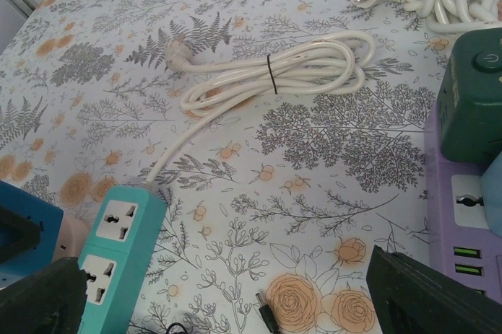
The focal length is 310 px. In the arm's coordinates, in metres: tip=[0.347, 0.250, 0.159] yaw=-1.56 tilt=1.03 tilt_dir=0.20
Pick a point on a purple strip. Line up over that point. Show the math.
Purple strip: at (475, 226)
Where the gripper would land: (300, 319)
Gap right in the image ≈ 0.110 m
Gap up in the image ≈ 0.043 m
Image right, in the arm's axes = (cos(yaw), sin(yaw)) = (cos(-1.56), sin(-1.56)) = (0.011, -1.000)
Image up, in the arm's axes = (-sin(yaw), cos(yaw)) = (1.000, 0.011)
Move = gap right × image right + gap up × image up = 0.110 × (0.011, -1.000) + 0.043 × (1.000, 0.011) = (0.044, -0.110) m
New position = tip + move = (0.347, 0.250) + (0.044, -0.110) = (0.391, 0.140) m
Length of the move = √(0.044² + (-0.110)²) = 0.118 m
Lined up before moving (within 0.02 m)? 0.118 ≥ 0.02, so no
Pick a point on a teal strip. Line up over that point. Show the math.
Teal strip: at (118, 254)
Where the gripper would land: (300, 319)
Gap right in the image ≈ -0.136 m
Gap up in the image ≈ 0.048 m
Image right, in the arm's axes = (cos(yaw), sin(yaw)) = (cos(-1.56), sin(-1.56)) = (0.011, -1.000)
Image up, in the arm's axes = (-sin(yaw), cos(yaw)) = (1.000, 0.011)
Move = gap right × image right + gap up × image up = -0.136 × (0.011, -1.000) + 0.048 × (1.000, 0.011) = (0.047, 0.137) m
New position = tip + move = (0.347, 0.250) + (0.047, 0.137) = (0.394, 0.387) m
Length of the move = √(0.047² + 0.137²) = 0.145 m
Lined up before moving (within 0.02 m)? 0.145 ≥ 0.02, so no
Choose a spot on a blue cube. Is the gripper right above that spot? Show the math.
Blue cube: at (49, 242)
Where the gripper would land: (300, 319)
Gap right in the image ≈ -0.177 m
Gap up in the image ≈ 0.053 m
Image right, in the arm's axes = (cos(yaw), sin(yaw)) = (cos(-1.56), sin(-1.56)) = (0.011, -1.000)
Image up, in the arm's axes = (-sin(yaw), cos(yaw)) = (1.000, 0.011)
Move = gap right × image right + gap up × image up = -0.177 × (0.011, -1.000) + 0.053 × (1.000, 0.011) = (0.051, 0.178) m
New position = tip + move = (0.347, 0.250) + (0.051, 0.178) = (0.398, 0.428) m
Length of the move = √(0.051² + 0.178²) = 0.185 m
Lined up (within 0.02 m)? 0.185 ≥ 0.02, so no
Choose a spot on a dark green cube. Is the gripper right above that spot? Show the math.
Dark green cube: at (489, 96)
Where the gripper would land: (300, 319)
Gap right in the image ≈ 0.115 m
Gap up in the image ≈ 0.087 m
Image right, in the arm's axes = (cos(yaw), sin(yaw)) = (cos(-1.56), sin(-1.56)) = (0.011, -1.000)
Image up, in the arm's axes = (-sin(yaw), cos(yaw)) = (1.000, 0.011)
Move = gap right × image right + gap up × image up = 0.115 × (0.011, -1.000) + 0.087 × (1.000, 0.011) = (0.088, -0.114) m
New position = tip + move = (0.347, 0.250) + (0.088, -0.114) = (0.435, 0.136) m
Length of the move = √(0.088² + (-0.114)²) = 0.144 m
Lined up (within 0.02 m)? 0.144 ≥ 0.02, so no
